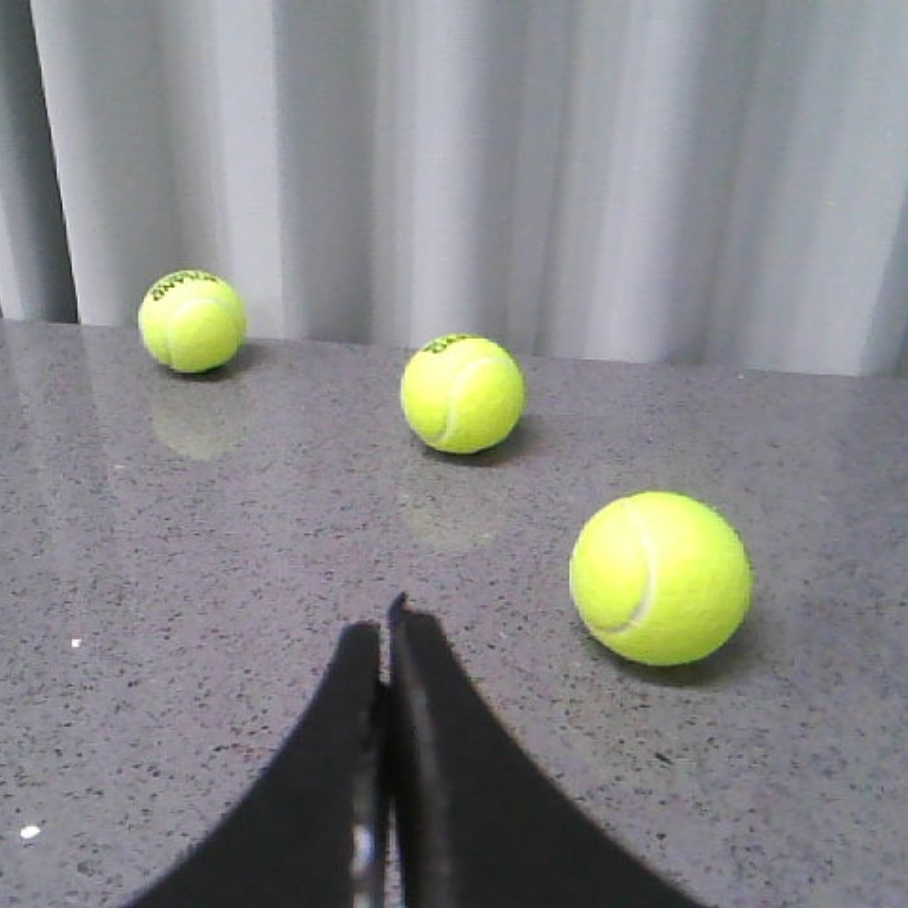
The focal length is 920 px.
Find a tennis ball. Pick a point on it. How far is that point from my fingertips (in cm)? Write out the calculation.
Where the fingertips would meet: at (393, 685), depth: about 11.7 cm
Tennis ball: at (659, 566), depth: about 33.6 cm
Ahead = object depth - fingertip depth = 33.6 - 11.7 = 21.9 cm
Right of the fingertips: about 9.8 cm
Down from the fingertips: about 1.6 cm
Total distance = sqrt(ahead^2 + right^2 + down^2) = sqrt(21.9^2 + 9.8^2 + 1.6^2) = 24.0 cm
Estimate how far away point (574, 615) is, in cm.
39.2
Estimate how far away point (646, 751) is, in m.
0.325
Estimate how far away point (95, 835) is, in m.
0.295
